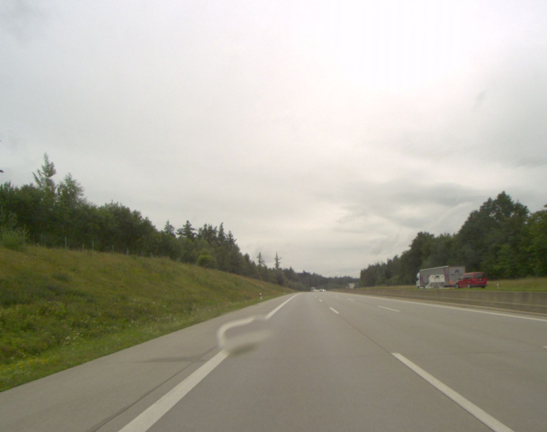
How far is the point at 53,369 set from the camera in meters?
7.75

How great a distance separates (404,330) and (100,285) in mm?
20477

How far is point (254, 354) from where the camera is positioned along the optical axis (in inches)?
341

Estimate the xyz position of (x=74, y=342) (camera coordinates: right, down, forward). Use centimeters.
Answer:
(-705, 452, 1267)

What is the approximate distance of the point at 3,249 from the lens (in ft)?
78.6

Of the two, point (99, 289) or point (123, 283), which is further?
point (123, 283)

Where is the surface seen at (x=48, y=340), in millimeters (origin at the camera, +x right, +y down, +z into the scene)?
(-7315, 4097, 11680)

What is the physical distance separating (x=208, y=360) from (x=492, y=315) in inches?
555

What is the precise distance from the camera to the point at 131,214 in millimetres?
65053

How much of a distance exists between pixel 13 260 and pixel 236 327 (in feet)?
50.3

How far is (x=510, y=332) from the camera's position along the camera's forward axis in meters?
10.5

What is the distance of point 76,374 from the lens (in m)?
7.37

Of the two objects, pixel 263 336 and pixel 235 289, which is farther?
pixel 235 289

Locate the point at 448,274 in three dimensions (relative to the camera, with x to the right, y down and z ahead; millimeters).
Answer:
(23937, 7975, 46936)

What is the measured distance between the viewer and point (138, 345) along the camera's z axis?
10.4 meters

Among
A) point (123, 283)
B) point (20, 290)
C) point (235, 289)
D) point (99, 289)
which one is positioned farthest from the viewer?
point (235, 289)

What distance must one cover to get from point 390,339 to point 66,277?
63.8 feet

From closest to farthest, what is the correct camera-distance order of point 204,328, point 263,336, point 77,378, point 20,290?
1. point 77,378
2. point 263,336
3. point 204,328
4. point 20,290

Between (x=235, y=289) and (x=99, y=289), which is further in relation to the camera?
(x=235, y=289)

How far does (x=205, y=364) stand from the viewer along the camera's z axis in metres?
7.69

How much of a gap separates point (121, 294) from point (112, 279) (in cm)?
505

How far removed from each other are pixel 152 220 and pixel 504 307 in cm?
6463

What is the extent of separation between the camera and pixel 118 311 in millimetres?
18777
